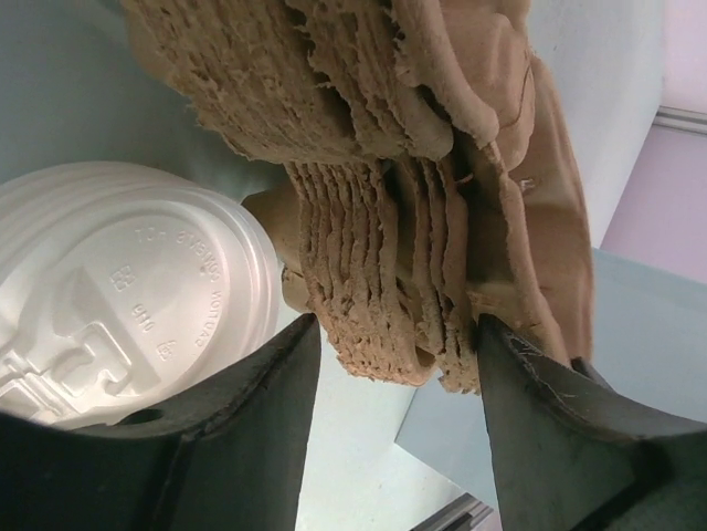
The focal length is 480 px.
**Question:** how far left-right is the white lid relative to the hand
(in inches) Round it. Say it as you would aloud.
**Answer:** Left: three inches.

